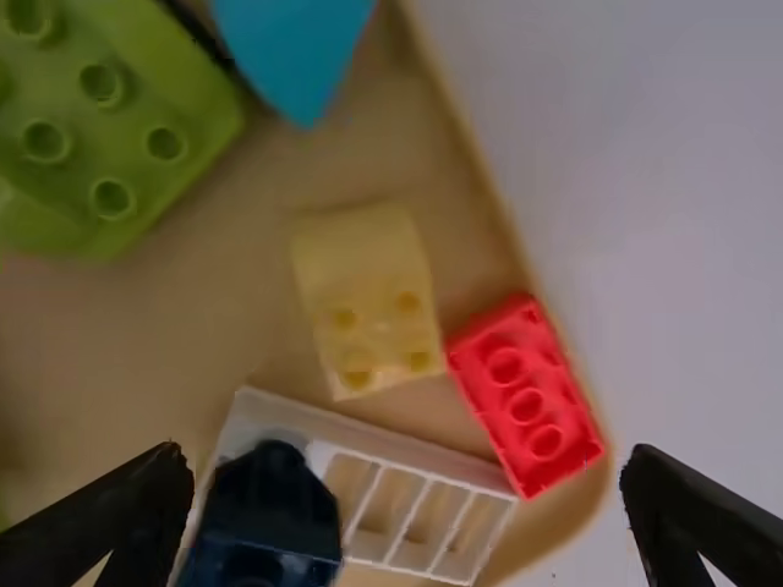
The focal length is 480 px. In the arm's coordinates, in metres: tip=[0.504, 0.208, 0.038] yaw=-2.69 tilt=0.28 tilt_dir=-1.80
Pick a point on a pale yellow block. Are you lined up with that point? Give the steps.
Pale yellow block: at (368, 301)
Where the gripper would land: (377, 386)
Error right in the picture ≈ -0.002 m
Error up in the picture ≈ 0.024 m
Picture right, in the arm's axes = (cos(yaw), sin(yaw)) = (cos(-2.69), sin(-2.69)) = (-0.900, -0.436)
Picture up, in the arm's axes = (-sin(yaw), cos(yaw)) = (0.436, -0.900)
Move = error right × picture right + error up × picture up = -0.002 × (-0.900, -0.436) + 0.024 × (0.436, -0.900) = (0.012, -0.021) m
New position = tip + move = (0.504, 0.208) + (0.012, -0.021) = (0.516, 0.187) m
Length of the move = √(0.012² + (-0.021)²) = 0.024 m
Lined up (within 0.02 m)? 0.024 ≥ 0.02, so no
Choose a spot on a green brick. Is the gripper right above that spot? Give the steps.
Green brick: at (104, 136)
Where the gripper would land: (377, 386)
Error right in the picture ≈ -0.059 m
Error up in the picture ≈ 0.065 m
Picture right, in the arm's axes = (cos(yaw), sin(yaw)) = (cos(-2.69), sin(-2.69)) = (-0.900, -0.436)
Picture up, in the arm's axes = (-sin(yaw), cos(yaw)) = (0.436, -0.900)
Move = error right × picture right + error up × picture up = -0.059 × (-0.900, -0.436) + 0.065 × (0.436, -0.900) = (0.081, -0.033) m
New position = tip + move = (0.504, 0.208) + (0.081, -0.033) = (0.585, 0.175) m
Length of the move = √(0.081² + (-0.033)²) = 0.087 m
Lined up (within 0.02 m)? 0.087 ≥ 0.02, so no
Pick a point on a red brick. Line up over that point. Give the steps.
Red brick: at (526, 395)
Where the gripper would land: (377, 386)
Error right in the picture ≈ 0.050 m
Error up in the picture ≈ -0.013 m
Picture right, in the arm's axes = (cos(yaw), sin(yaw)) = (cos(-2.69), sin(-2.69)) = (-0.900, -0.436)
Picture up, in the arm's axes = (-sin(yaw), cos(yaw)) = (0.436, -0.900)
Move = error right × picture right + error up × picture up = 0.050 × (-0.900, -0.436) + (-0.013) × (0.436, -0.900) = (-0.051, -0.010) m
New position = tip + move = (0.504, 0.208) + (-0.051, -0.010) = (0.453, 0.198) m
Length of the move = √((-0.051)² + (-0.010)²) = 0.052 m
Lined up before moving (within 0.02 m)? 0.052 ≥ 0.02, so no
